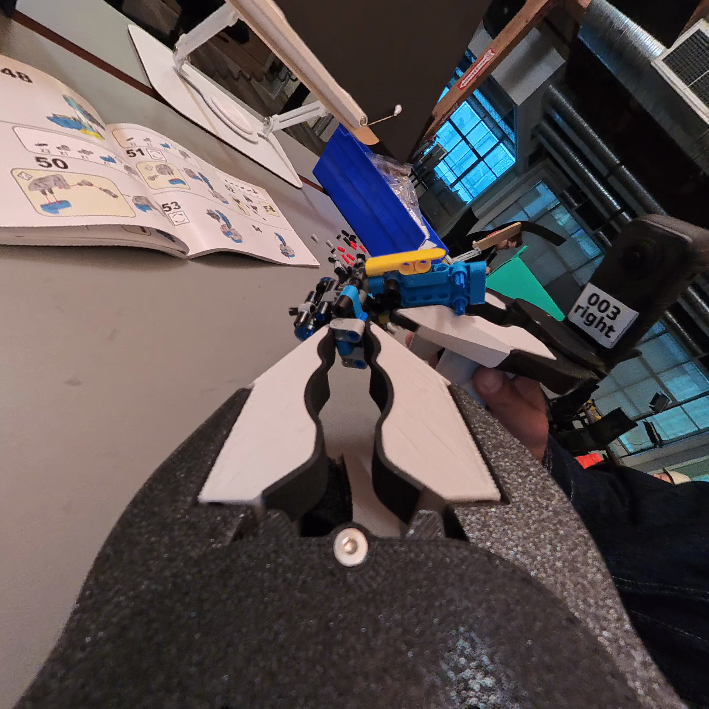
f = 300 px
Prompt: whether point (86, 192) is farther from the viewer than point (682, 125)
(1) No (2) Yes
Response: (1) No

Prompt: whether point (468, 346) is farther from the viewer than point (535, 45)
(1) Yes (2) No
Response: (2) No

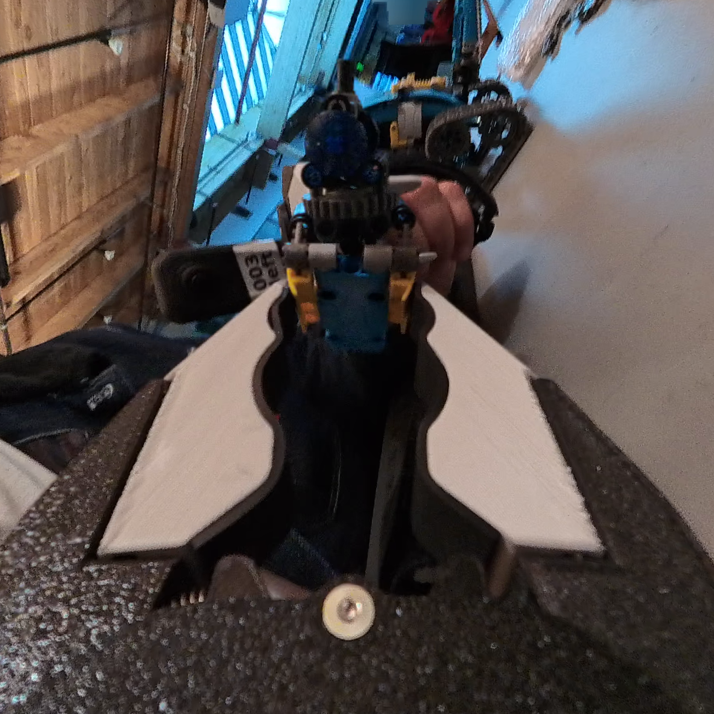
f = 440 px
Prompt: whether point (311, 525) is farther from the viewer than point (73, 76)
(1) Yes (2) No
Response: (2) No

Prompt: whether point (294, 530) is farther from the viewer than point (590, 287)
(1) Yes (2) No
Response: (1) Yes

